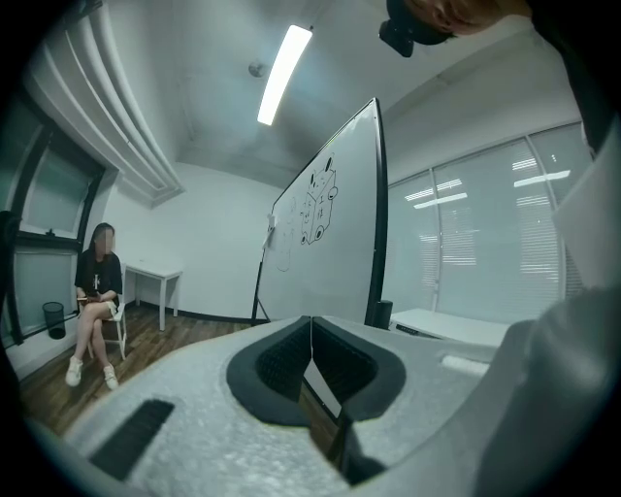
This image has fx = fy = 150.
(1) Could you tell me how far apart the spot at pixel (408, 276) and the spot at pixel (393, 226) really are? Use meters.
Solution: 0.662 m
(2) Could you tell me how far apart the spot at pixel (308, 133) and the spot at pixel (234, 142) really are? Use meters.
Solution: 1.466 m
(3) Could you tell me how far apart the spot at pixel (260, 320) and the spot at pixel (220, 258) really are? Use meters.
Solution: 1.303 m
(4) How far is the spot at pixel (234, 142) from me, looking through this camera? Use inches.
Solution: 92.8 in
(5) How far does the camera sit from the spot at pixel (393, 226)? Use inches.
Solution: 68.9 in
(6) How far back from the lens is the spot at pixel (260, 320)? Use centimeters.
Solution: 242.1 cm
